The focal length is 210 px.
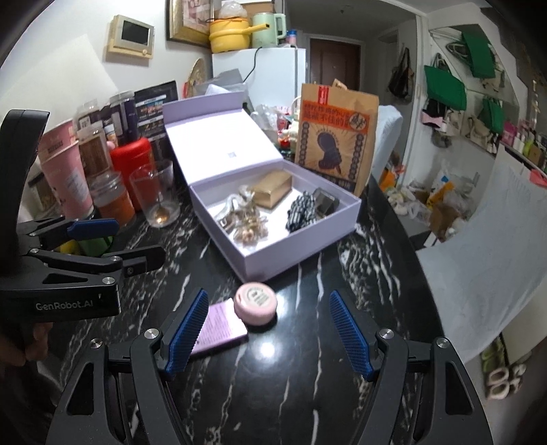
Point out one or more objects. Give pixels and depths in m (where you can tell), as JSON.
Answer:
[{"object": "dark entrance door", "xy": [333, 65], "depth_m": 2.687}, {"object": "flat purple card", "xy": [218, 325], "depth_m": 0.209}, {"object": "round pink tin", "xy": [255, 302], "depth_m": 0.217}, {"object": "green kettle", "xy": [268, 30]}, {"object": "white refrigerator", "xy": [273, 73], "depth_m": 0.866}, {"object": "yellow pot", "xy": [229, 34]}]

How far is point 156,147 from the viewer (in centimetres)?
44.0

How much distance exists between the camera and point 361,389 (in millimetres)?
158

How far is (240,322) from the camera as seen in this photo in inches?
8.35

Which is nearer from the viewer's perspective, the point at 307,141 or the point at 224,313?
the point at 224,313

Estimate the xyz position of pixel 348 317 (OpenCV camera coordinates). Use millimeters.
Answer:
(37, 40, 89)

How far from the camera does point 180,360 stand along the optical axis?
0.234 feet

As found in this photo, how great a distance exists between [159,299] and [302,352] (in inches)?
7.70

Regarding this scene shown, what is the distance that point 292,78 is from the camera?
34.69 inches

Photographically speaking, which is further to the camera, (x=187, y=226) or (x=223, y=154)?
(x=223, y=154)

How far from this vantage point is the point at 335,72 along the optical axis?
2776 mm

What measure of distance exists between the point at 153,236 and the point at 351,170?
39.8 centimetres

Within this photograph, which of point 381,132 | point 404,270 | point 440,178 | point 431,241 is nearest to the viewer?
point 404,270

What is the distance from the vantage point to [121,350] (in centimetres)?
6.3

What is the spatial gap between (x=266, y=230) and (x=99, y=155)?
35.2 centimetres

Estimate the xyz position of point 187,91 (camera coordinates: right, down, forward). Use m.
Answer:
(-0.295, -0.512, 0.593)

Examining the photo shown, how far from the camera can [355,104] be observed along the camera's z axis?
300 millimetres

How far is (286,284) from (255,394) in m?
0.145
